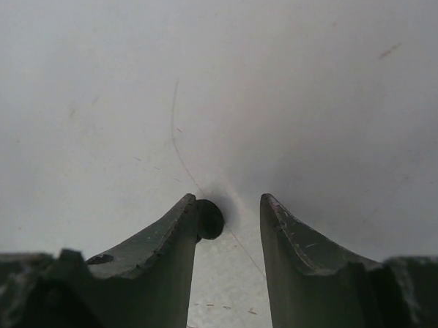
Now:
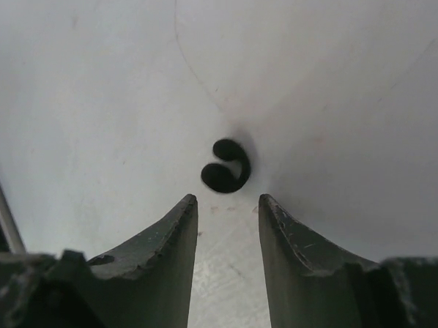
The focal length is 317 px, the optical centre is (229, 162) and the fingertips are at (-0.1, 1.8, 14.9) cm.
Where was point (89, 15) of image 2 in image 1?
[87, 108]
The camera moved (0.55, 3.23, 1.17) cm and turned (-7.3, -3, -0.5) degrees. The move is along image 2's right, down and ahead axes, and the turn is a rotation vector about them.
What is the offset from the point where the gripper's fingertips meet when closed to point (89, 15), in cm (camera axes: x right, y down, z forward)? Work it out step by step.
In image 1: (87, 108)
Lens distortion: small
With the camera's turn undone = (87, 108) rotated by (7.3, 3, 0.5) degrees = (103, 66)
Shift in y = 66 - 15 = 51 px
Pixels from centre = 66 - 162 = -96 px
Depth = (focal length * move down - pixels from centre * move ahead) / shift = (317 * 3.23 - (-96) * 1.17) / 51 = (1023.91 - (-112.32)) / 51 = 1136.23 / 51 = 22.3 cm
Right of the camera = (x - centre x) * depth / focal length = (89 - 229) * 22.3 / 317 = -9.8 cm
Down from the camera = (y - centre y) * depth / focal length = (15 - 162) * 22.3 / 317 = -10.3 cm
From the fingertips = (right, down, depth) - fingertips = (-9.8, -10.3, 22.3) - (-0.1, 1.8, 14.9) = (-9.7, -12.1, 7.4) cm
Between the fingers? no
